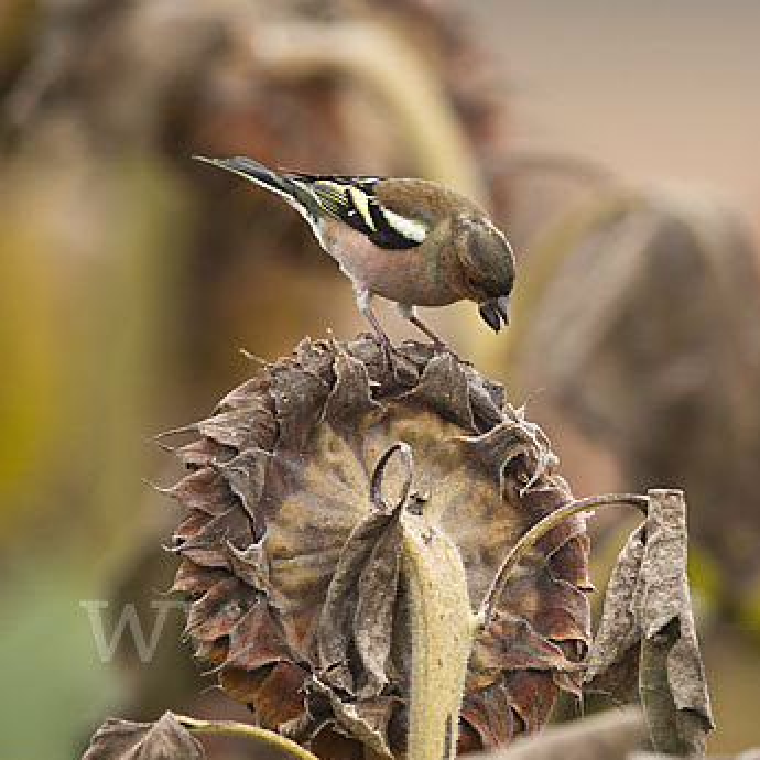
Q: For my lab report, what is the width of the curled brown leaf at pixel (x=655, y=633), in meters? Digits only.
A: 0.041
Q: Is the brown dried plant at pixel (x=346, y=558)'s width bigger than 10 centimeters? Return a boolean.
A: true
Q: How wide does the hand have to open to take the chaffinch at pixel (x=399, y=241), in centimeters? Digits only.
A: 6.0
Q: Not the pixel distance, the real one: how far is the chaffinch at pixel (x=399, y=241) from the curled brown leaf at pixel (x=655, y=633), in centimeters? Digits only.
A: 19.5
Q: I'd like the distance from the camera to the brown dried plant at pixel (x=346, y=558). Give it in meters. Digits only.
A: 1.271
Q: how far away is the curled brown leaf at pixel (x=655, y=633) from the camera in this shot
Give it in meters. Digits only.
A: 1.291
